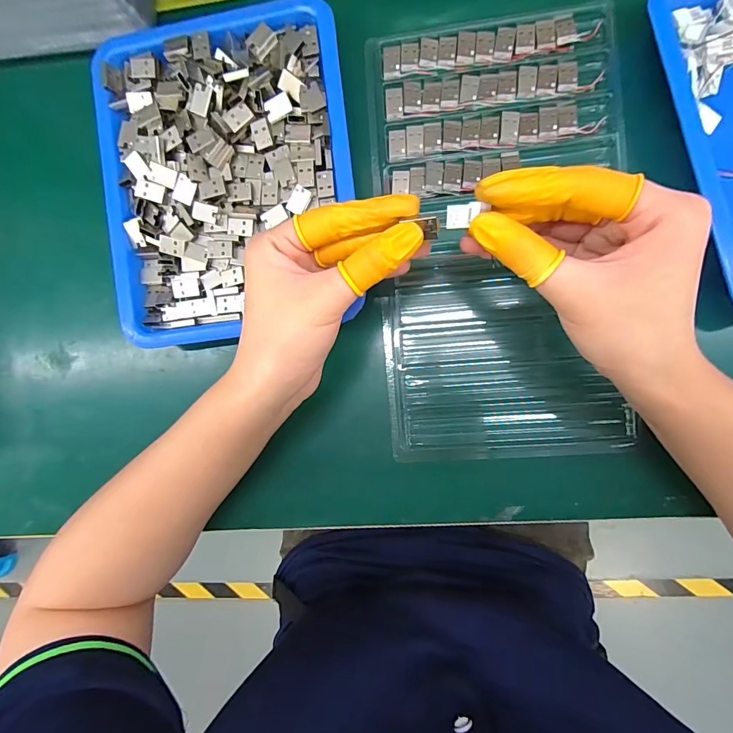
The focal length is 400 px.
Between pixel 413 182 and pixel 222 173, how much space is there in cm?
13.2

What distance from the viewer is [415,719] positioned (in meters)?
0.22

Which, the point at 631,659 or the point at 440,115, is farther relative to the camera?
the point at 631,659

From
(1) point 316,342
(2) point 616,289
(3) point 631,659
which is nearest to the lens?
(2) point 616,289

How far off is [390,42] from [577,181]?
195 mm

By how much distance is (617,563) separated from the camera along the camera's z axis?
99.0 cm

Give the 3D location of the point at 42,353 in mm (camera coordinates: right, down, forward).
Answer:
(-256, -10, 320)

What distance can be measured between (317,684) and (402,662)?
5.4 centimetres

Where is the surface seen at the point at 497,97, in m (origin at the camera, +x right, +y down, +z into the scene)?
(0.087, -0.179, 0.262)

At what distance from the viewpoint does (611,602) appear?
3.158 ft

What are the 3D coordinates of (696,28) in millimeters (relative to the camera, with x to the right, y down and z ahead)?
(203, -207, 238)

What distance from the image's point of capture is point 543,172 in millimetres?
168

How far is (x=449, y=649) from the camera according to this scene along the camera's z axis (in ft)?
0.85

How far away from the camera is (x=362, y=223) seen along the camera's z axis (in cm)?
19.5

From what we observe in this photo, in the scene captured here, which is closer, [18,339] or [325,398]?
[325,398]

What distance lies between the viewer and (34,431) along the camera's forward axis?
1.052ft

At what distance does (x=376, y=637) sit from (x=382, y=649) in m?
0.01

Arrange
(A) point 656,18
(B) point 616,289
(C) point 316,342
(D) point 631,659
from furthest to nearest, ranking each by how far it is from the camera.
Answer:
1. (D) point 631,659
2. (A) point 656,18
3. (C) point 316,342
4. (B) point 616,289

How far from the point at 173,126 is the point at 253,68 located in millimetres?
66

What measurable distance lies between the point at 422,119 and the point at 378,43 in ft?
0.20

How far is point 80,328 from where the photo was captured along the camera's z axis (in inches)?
12.41

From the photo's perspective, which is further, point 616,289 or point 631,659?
point 631,659

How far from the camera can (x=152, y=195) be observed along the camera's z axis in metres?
0.28
